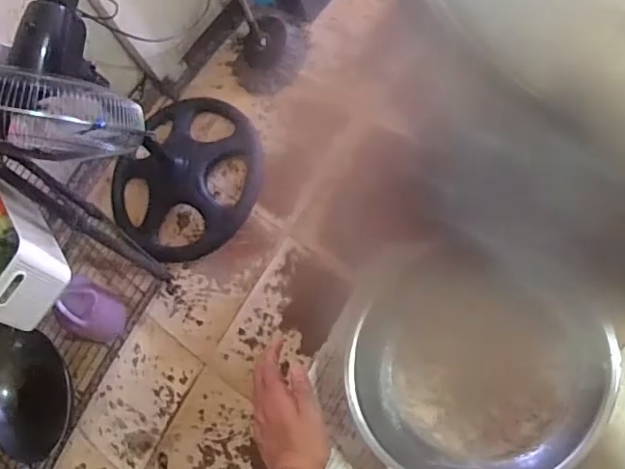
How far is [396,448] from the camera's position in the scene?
538 millimetres

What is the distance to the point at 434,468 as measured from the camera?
1.685 ft

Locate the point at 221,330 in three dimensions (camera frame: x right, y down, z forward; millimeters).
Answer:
(-252, 254, 1571)

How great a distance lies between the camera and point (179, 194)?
1.70 meters

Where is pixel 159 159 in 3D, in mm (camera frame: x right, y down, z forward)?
(-458, -204, 1701)

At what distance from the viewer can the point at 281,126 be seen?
6.144 ft

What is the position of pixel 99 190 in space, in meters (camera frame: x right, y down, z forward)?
(-0.707, -0.123, 1.864)

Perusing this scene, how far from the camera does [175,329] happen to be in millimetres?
1604

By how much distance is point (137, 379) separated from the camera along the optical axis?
5.254 feet

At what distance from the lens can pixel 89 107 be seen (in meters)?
1.23

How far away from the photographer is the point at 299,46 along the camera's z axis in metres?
1.86

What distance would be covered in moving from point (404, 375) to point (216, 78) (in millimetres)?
1513

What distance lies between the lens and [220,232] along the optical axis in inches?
65.51
